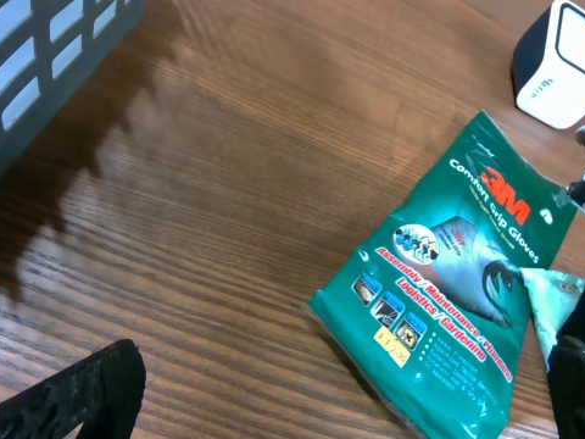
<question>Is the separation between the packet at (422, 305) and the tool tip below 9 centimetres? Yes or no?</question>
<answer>No.</answer>
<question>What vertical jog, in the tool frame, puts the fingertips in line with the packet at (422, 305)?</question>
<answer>7.7 centimetres down.</answer>
